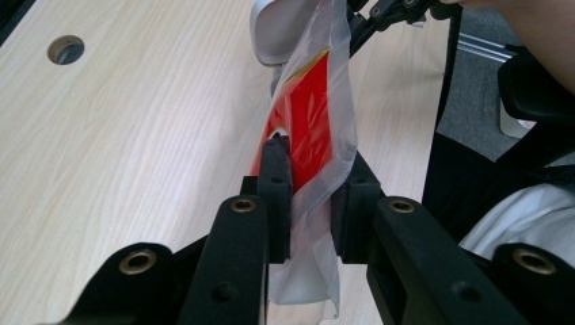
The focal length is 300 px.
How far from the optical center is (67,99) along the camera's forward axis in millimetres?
382

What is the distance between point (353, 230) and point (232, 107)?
328 mm

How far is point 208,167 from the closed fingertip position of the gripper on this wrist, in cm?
27.5

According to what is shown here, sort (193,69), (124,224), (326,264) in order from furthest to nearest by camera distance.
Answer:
(193,69), (124,224), (326,264)

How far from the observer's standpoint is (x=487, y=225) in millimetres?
399

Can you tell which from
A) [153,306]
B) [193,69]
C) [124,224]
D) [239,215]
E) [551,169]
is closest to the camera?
[153,306]

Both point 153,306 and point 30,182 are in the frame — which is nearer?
point 153,306

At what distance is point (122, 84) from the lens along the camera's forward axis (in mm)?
392

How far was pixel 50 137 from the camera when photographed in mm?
366

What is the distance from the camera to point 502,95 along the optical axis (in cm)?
36.1

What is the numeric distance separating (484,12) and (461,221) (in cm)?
124.0

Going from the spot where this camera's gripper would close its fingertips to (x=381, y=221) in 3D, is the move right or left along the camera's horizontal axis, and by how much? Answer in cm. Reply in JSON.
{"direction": "right", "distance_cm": 1.9}

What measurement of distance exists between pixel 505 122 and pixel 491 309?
1268mm

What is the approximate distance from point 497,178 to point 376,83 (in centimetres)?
23.9

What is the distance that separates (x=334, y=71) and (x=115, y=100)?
0.376 meters

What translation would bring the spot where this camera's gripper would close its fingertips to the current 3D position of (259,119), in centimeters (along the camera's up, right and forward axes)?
(5.1, -4.1, 27.6)

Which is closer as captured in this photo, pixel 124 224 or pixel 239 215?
pixel 239 215

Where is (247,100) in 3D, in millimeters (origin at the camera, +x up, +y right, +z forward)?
(82, -53, 392)

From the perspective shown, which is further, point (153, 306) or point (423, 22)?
point (423, 22)

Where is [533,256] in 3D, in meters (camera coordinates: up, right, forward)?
(-0.020, 0.053, 0.063)

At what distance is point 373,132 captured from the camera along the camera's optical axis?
0.385m

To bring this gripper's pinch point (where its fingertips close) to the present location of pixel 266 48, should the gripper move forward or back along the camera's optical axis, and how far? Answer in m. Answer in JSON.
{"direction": "forward", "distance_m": 0.156}

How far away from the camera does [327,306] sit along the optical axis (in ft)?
1.051

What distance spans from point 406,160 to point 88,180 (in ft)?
1.286

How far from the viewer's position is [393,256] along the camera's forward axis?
0.068m

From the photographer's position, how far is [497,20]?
1231 mm

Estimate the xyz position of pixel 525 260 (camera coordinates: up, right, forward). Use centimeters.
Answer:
(-2.1, 5.1, 6.3)
